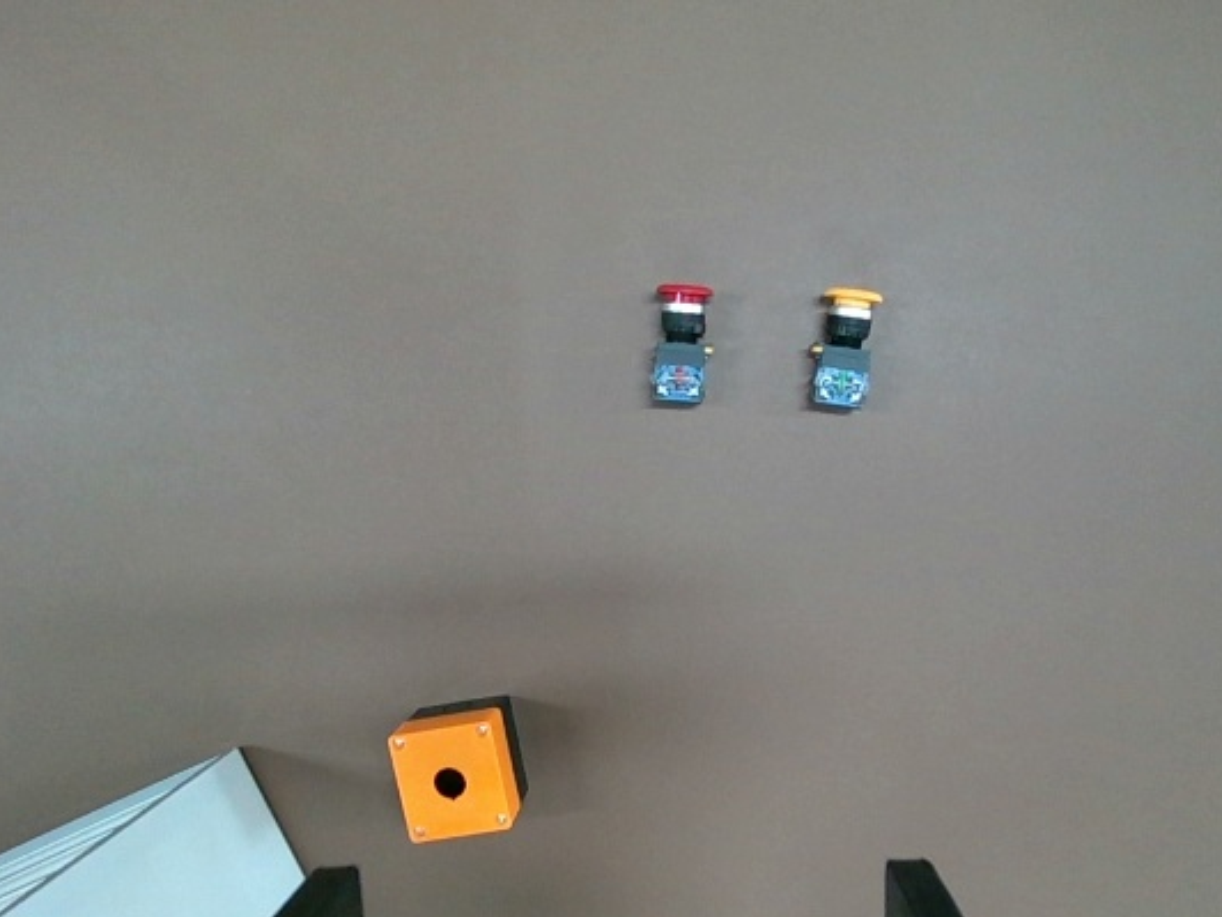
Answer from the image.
Does a 2 inches opening suffice to grasp the orange box at (455, 752) across its width?
Answer:
no
